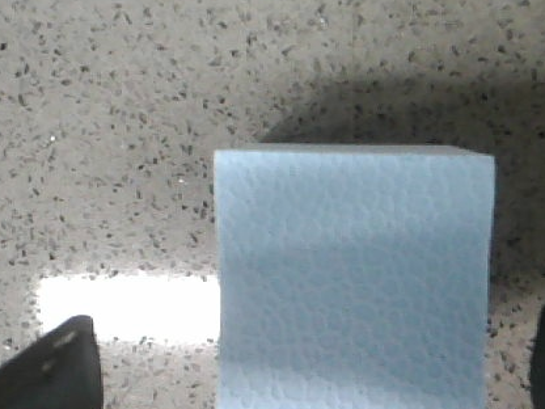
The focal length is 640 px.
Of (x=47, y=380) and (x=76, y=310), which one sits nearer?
(x=47, y=380)

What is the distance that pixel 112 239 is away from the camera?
0.679ft

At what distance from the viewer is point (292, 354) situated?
14.1 centimetres

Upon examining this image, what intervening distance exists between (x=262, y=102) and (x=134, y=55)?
0.042 m

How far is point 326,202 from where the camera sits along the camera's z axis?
0.447ft

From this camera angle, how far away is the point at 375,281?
0.137m

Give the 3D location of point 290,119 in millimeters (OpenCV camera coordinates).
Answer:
(5, -26, 195)

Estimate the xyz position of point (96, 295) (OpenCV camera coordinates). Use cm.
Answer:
(-5.5, 2.9, 21.0)

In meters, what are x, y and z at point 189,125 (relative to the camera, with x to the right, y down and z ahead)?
(-0.025, -0.024, 0.200)

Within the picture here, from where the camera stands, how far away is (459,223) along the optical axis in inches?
5.25

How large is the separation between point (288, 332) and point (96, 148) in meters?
0.097

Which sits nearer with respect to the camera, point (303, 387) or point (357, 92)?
point (303, 387)

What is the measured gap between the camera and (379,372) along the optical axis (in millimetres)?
139

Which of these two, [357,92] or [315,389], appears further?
[357,92]

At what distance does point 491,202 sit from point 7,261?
0.153 meters

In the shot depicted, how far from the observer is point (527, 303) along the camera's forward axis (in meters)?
0.193

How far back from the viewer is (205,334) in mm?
207

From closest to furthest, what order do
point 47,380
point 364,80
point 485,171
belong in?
point 47,380, point 485,171, point 364,80

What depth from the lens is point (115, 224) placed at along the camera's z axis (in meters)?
0.206

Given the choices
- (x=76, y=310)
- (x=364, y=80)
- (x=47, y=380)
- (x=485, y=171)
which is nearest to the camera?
(x=47, y=380)

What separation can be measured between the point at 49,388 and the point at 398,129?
12.9 cm

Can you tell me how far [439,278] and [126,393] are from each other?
12.1 cm

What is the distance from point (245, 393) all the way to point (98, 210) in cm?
8.9
